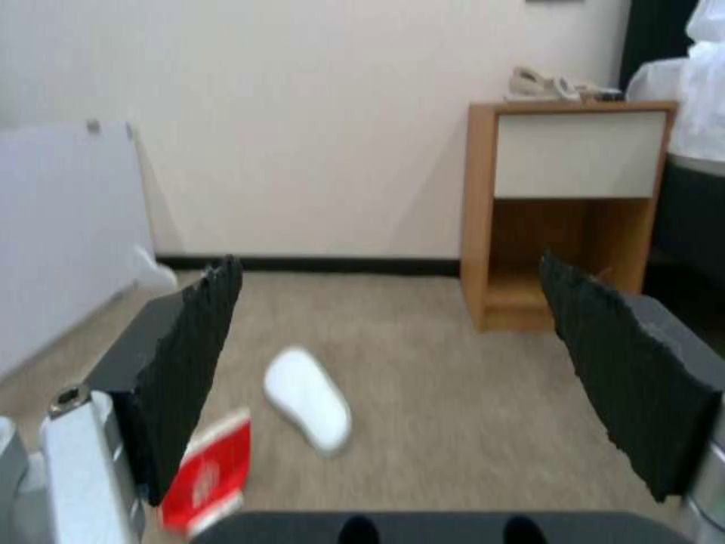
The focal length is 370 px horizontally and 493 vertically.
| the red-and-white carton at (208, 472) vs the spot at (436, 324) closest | The red-and-white carton at (208, 472) |
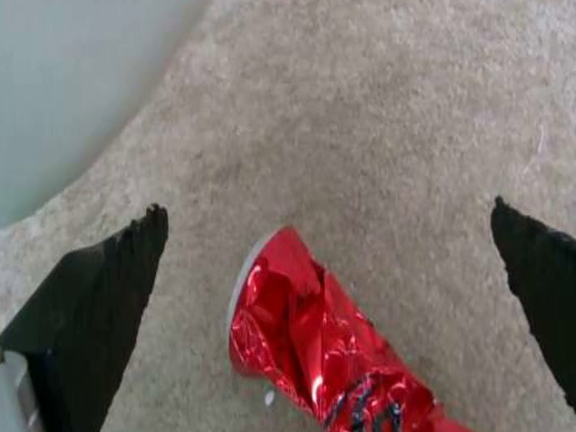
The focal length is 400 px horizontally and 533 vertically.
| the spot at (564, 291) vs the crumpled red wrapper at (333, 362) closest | The spot at (564, 291) |
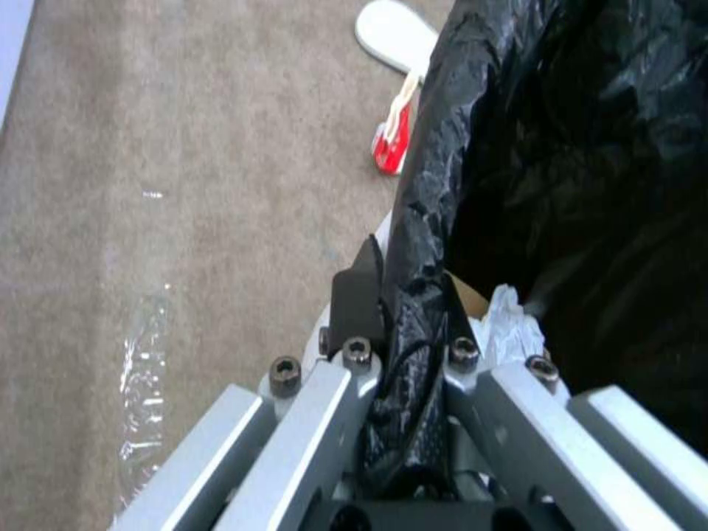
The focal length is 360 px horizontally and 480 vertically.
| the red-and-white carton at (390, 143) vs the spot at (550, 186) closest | The spot at (550, 186) |
